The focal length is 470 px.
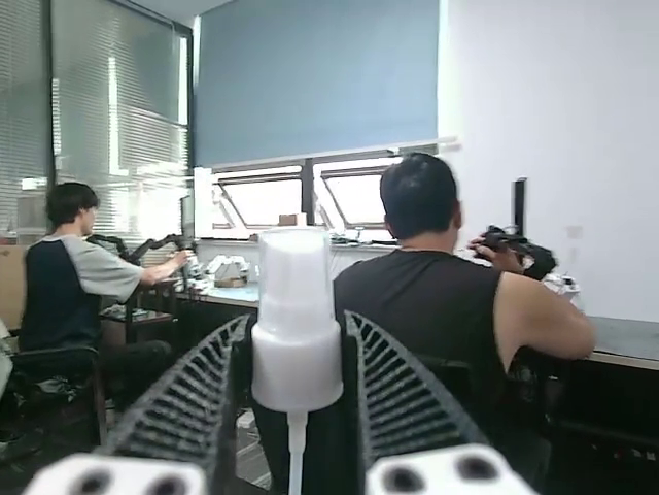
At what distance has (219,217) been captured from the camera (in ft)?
9.744

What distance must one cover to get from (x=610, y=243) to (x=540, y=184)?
310mm

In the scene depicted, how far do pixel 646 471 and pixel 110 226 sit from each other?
9.139ft

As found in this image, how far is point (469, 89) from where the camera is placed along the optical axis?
6.097 ft

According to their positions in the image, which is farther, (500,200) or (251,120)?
(251,120)

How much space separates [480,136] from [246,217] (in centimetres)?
148.6

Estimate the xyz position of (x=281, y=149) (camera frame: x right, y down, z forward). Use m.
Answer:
(-0.218, -0.504, 2.515)

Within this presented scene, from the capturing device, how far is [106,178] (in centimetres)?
281.1

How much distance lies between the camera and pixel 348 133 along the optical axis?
224.1 cm

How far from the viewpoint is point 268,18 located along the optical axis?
2547 millimetres

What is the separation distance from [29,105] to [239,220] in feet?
4.169

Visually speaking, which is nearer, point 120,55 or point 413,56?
point 413,56

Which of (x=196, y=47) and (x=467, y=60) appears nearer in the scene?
(x=467, y=60)

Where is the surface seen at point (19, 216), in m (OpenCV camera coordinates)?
(-1.625, -0.143, 2.516)

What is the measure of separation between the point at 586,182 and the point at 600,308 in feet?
1.433

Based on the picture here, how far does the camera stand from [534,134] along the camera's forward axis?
172.0 centimetres

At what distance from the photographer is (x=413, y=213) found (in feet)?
2.829

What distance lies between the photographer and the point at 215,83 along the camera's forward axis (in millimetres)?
2814

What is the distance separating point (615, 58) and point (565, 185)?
438 millimetres

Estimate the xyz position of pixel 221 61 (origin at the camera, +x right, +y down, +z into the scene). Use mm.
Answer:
(-594, -1075, 2782)

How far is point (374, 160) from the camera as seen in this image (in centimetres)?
226.5
